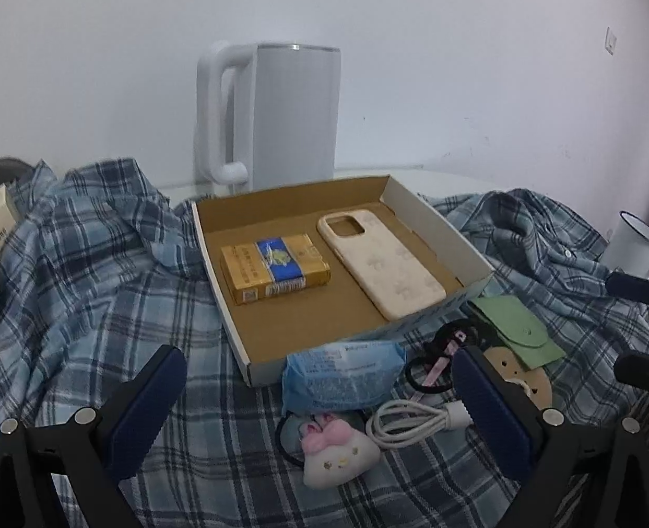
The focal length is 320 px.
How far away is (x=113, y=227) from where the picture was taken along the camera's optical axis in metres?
0.275

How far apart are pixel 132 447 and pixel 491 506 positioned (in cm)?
20.7

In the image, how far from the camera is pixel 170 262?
0.886 feet

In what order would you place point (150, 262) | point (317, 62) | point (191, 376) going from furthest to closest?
point (317, 62) > point (150, 262) > point (191, 376)

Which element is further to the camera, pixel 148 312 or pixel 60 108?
pixel 60 108

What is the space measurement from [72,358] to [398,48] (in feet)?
1.944

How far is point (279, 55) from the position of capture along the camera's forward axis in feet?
0.948

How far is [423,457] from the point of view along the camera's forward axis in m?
0.176

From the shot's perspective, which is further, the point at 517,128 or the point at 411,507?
the point at 517,128

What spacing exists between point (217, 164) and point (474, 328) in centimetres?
30.9

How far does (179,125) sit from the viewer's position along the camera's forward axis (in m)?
0.408

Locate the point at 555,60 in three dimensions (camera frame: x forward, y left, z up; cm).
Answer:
(54.1, -60.0, 51.6)

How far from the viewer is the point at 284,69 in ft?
0.982

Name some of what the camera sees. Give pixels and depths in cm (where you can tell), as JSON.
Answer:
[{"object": "beige phone case", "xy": [384, 264], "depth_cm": 30.6}, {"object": "blue plaid shirt", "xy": [58, 320], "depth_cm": 20.5}, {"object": "white plush toy", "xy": [338, 450], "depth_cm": 15.9}, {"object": "cardboard box", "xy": [226, 268], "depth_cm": 26.8}, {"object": "white mug", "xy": [635, 250]}, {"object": "yellow cigarette pack", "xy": [272, 268], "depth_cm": 26.7}]

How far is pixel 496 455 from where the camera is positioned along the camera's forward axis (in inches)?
2.87

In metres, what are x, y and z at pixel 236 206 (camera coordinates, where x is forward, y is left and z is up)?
(0.314, 0.089, 0.058)

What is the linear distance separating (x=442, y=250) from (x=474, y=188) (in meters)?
0.311

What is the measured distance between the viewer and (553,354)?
0.228m
